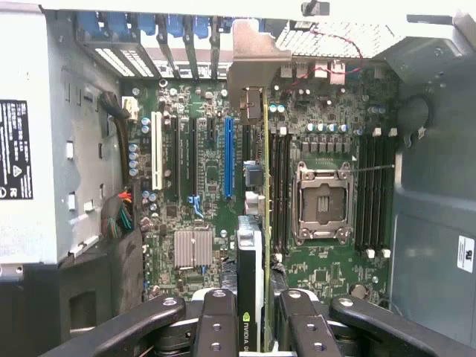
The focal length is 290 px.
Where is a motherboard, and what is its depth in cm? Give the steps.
Pixel: (197, 161)
Opposite edges: (140, 184), (391, 184)
Apparent span = 391 - 140 = 251 px
True span ≈ 30.6 cm
Depth = focal length * true span / apparent span = 290 * 30.6 / 251 = 35.4 cm
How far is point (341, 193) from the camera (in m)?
0.359
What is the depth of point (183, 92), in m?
0.336
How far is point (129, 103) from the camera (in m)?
0.308
